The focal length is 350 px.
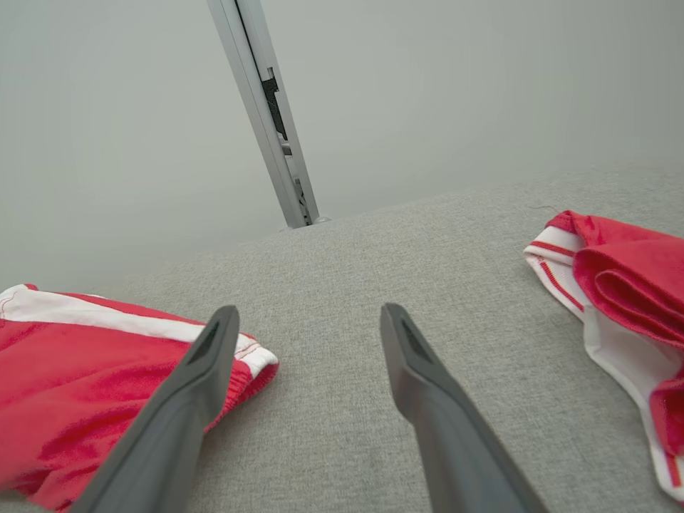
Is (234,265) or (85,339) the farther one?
(234,265)

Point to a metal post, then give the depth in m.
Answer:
[268, 122], 0.596 m

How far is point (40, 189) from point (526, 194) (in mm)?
779

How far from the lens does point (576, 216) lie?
214 millimetres

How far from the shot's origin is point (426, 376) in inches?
3.16

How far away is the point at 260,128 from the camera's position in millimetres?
594

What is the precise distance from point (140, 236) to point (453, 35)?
64.0 centimetres

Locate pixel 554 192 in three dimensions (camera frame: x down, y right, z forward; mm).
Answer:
(-56, 187, 335)

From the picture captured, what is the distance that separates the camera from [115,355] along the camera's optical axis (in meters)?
0.201

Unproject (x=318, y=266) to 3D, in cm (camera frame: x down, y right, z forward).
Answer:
(0.8, -2.1, 29.4)

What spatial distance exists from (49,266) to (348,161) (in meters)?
0.660

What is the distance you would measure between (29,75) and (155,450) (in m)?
0.723

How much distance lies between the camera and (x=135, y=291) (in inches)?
12.99

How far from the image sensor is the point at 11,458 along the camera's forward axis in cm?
14.3

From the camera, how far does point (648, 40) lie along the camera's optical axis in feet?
1.867

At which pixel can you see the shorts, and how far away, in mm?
(49, 385), 186 mm

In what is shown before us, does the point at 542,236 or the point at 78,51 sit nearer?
the point at 542,236

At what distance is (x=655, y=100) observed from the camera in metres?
0.612

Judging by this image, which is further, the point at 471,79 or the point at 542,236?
the point at 471,79
